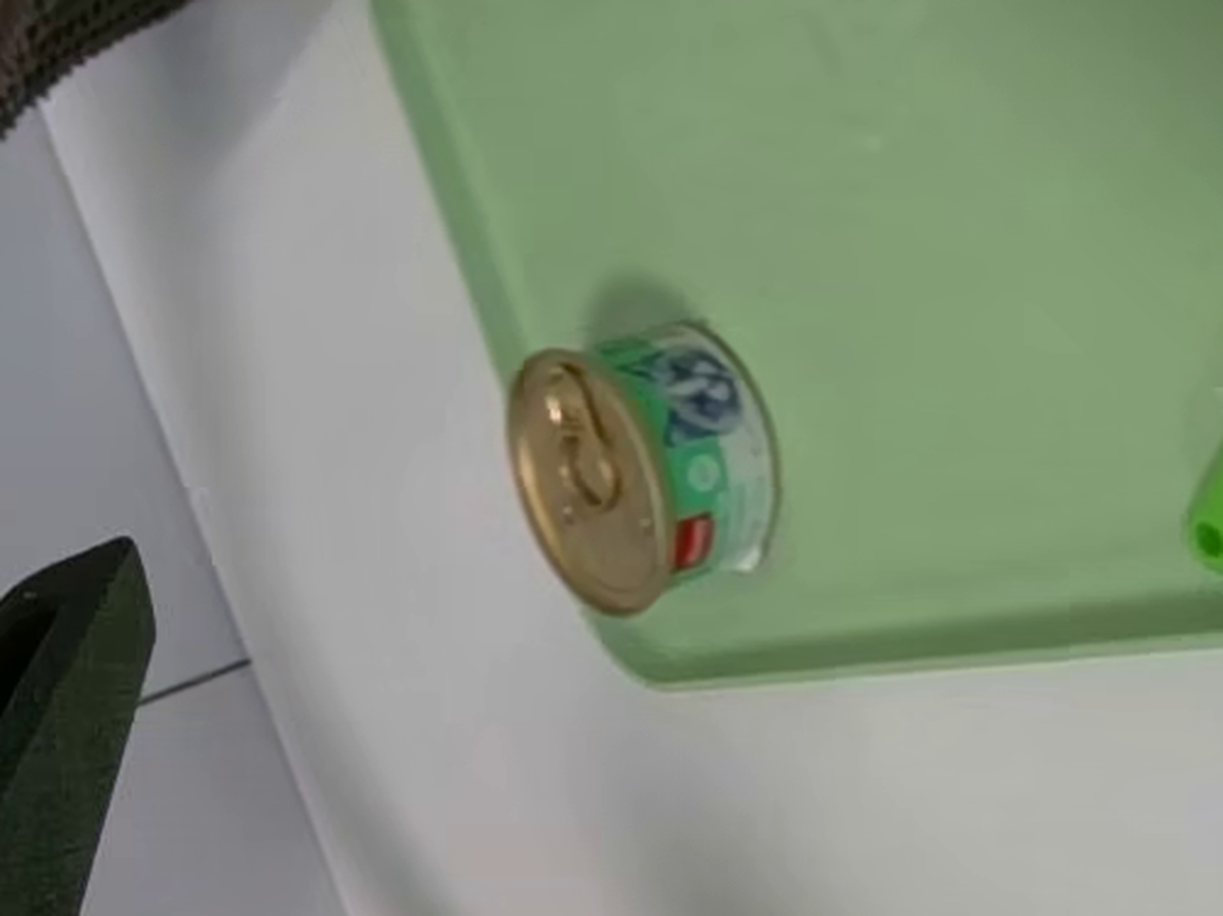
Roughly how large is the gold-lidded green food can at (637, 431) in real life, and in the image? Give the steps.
Physical size ~ 5.8 cm
Endpoints: (617, 340), (672, 587)
Apparent size = sqrt((672 - 617)**2 + (587 - 340)**2) = 253 px
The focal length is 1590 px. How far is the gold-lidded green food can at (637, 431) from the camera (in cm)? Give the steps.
Distance from the camera = focal length * physical size / apparent size = 1590 * 5.8 / 253 = 36.5 cm
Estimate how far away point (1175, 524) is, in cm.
27.3
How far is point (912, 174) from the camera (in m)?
0.298
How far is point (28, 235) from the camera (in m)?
0.802
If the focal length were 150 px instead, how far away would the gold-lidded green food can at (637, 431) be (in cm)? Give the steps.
Distance from the camera = focal length * physical size / apparent size = 150 * 5.8 / 253 = 3.4 cm
